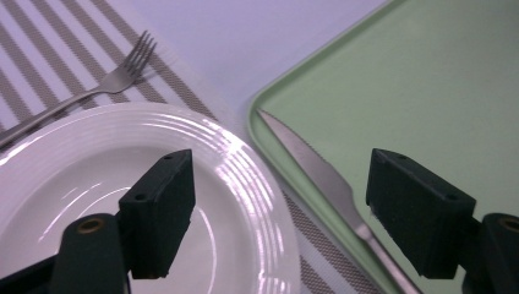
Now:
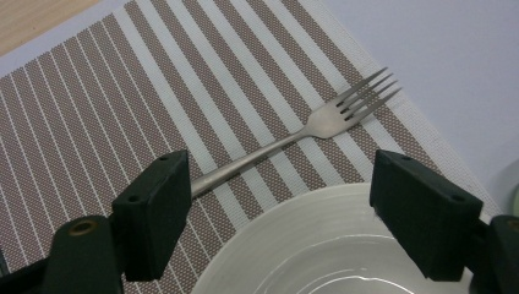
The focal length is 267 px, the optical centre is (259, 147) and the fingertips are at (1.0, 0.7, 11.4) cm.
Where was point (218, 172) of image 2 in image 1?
[20, 126]
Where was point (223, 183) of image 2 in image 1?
[23, 135]
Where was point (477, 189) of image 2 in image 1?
[230, 113]
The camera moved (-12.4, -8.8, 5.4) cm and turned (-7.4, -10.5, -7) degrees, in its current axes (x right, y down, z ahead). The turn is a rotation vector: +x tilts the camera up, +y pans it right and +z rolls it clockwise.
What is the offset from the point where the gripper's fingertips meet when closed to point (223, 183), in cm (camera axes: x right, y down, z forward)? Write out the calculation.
Match in image 1: (23, 135)
Lens distortion: small
Without the rotation = (23, 135) rotated by (7.4, 10.5, 7) degrees = (100, 81)
Parallax in x = 100 - 223 = -123 px
Pixels from centre = 100 - 259 = -159 px
Depth = (focal length * move right - pixels from centre * move ahead) / parallax = (267 * (-12.4) - (-159) * 5.4) / (-123) = (-3310.8 - (-858.6)) / (-123) = -2452.2 / (-123) = 19.9 cm
Right of the camera = (x - centre x) * depth / focal length = (223 - 259) * 19.9 / 267 = -2.7 cm
Down from the camera = (y - centre y) * depth / focal length = (183 - 147) * 19.9 / 267 = 2.7 cm
Offset = (right, down, depth) - fingertips = (-2.7, 2.7, 19.9) - (1.0, 0.7, 11.4) = (-3.7, 2.0, 8.5) cm
Between the fingers? no
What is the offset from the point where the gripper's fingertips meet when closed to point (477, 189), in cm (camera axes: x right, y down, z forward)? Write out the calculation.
Match in image 1: (230, 113)
Lens distortion: small
Without the rotation = (230, 113) rotated by (7.4, 10.5, 7) degrees = (286, 77)
Parallax in x = 286 - 477 = -191 px
Pixels from centre = 286 - 259 = 27 px
Depth = (focal length * move right - pixels from centre * move ahead) / parallax = (267 * (-12.4) - 27 * 5.4) / (-191) = (-3310.8 - 145.8) / (-191) = -3456.6 / (-191) = 18.1 cm
Right of the camera: about 15.0 cm
Down from the camera: about 2.9 cm
Offset = (right, down, depth) - fingertips = (15.0, 2.9, 18.1) - (1.0, 0.7, 11.4) = (14.0, 2.2, 6.7) cm
Between the fingers? no
